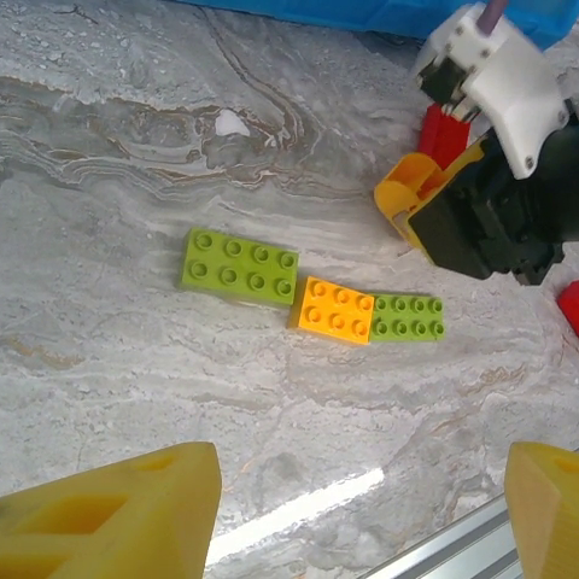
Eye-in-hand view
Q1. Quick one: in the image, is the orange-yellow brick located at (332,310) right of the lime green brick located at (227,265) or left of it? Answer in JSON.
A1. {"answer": "right"}

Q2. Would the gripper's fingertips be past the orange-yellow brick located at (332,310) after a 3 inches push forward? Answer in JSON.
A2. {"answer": false}

